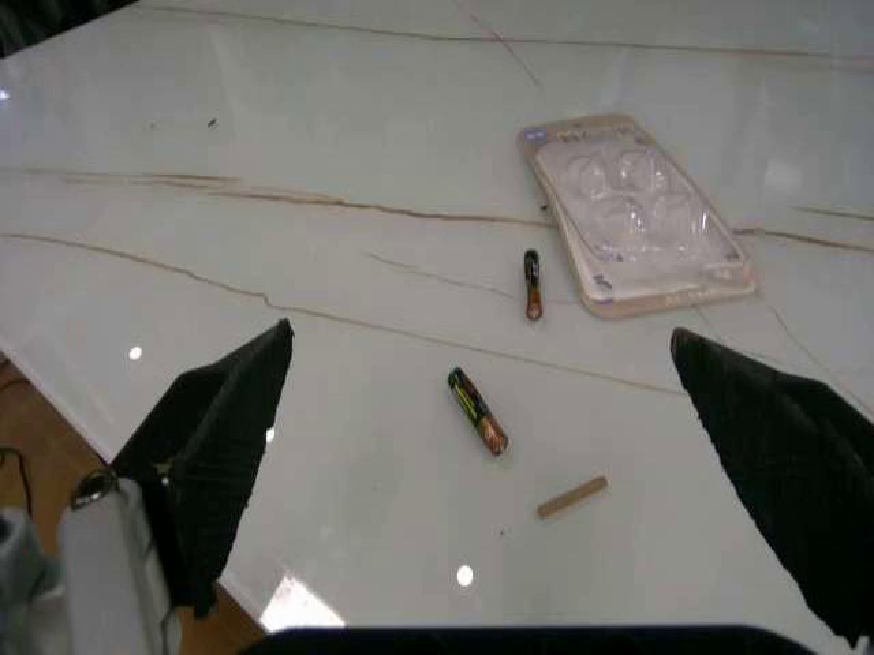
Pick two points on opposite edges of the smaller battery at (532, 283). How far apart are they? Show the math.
Actual size: about 4.3 cm
Endpoints: (531, 249), (535, 321)
Apparent size = sqrt((535 - 531)^2 + (321 - 249)^2) = 72 px
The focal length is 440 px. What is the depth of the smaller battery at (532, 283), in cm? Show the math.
Depth = focal length * actual size / apparent size = 440 * 4.3 / 72 = 26.3 cm
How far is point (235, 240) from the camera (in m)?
0.343
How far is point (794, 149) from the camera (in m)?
0.350
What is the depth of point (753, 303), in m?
0.264
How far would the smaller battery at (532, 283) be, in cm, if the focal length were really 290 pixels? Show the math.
Depth = focal length * actual size / apparent size = 290 * 4.3 / 72 = 17.3 cm
